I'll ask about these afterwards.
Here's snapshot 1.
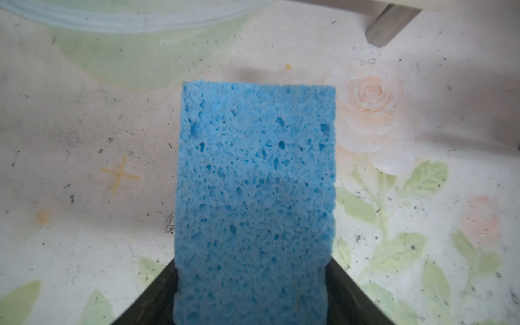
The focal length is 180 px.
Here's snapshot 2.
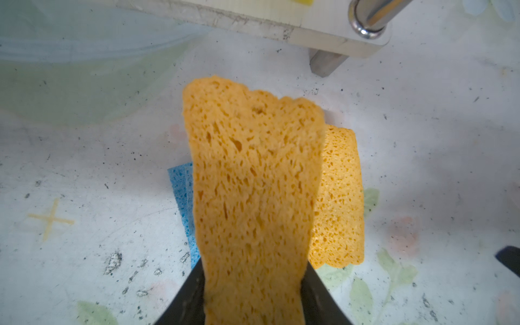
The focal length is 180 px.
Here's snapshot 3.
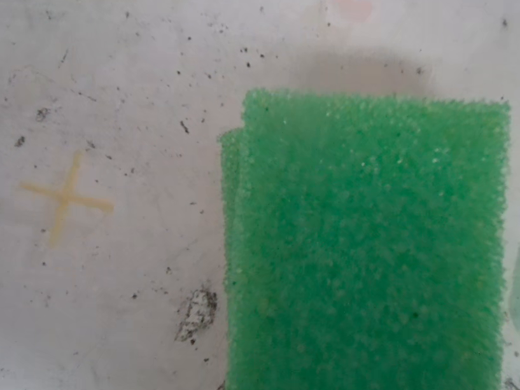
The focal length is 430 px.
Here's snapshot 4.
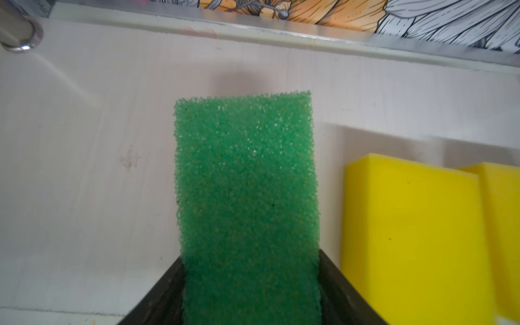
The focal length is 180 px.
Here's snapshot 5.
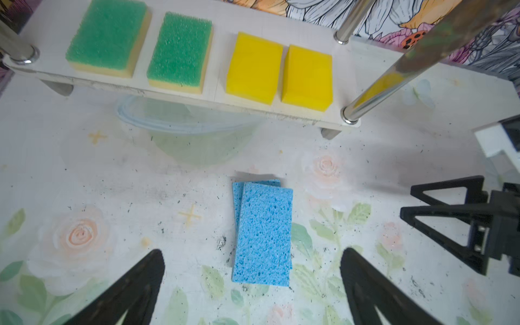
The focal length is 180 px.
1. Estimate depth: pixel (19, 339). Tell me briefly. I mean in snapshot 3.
6.2 inches from the camera.
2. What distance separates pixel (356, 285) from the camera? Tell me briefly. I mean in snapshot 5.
It's roughly 3.3 inches from the lens.
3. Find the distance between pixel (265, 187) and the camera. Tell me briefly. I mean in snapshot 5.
Depth: 10.7 inches.
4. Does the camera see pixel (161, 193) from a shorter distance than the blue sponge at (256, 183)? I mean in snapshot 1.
No.
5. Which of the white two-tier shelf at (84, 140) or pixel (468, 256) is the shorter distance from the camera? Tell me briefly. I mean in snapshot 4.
Pixel (468, 256) is closer to the camera.
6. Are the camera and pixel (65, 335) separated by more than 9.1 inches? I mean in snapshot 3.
No.
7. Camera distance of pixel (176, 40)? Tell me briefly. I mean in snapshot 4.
The camera is 6.3 inches from pixel (176, 40).
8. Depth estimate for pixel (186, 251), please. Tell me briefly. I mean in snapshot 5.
10.1 inches or so.
